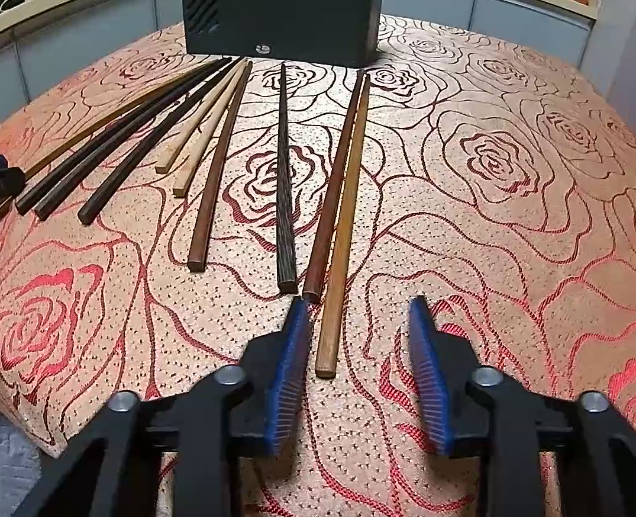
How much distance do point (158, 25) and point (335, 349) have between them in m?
1.04

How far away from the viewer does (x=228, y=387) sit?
0.264 feet

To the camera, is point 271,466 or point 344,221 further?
point 344,221

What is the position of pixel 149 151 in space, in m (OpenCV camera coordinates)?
(-0.110, -0.065, 0.209)

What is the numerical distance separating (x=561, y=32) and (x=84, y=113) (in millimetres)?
1186

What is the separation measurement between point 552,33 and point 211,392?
1214 mm

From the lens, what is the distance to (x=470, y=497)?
0.290ft

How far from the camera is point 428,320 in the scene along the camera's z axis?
109mm

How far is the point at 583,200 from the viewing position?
0.611 ft

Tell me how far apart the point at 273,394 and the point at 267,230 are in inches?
3.74

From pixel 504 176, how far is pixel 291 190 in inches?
5.09

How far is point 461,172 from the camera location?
199 millimetres

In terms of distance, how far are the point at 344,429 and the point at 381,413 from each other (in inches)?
0.53

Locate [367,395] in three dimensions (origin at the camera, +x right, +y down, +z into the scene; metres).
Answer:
(0.015, 0.046, 0.115)

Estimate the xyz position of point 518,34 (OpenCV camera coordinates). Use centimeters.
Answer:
(59.4, -66.9, 82.1)

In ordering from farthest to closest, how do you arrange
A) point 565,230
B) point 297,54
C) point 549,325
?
point 297,54
point 565,230
point 549,325

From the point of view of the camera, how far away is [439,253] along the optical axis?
0.514 feet

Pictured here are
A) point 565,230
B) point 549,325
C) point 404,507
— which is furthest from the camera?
point 565,230

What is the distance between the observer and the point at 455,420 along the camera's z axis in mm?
70

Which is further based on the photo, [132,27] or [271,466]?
[132,27]

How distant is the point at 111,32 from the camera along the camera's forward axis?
655mm

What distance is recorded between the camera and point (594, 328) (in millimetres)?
125

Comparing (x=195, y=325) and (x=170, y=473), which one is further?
(x=195, y=325)
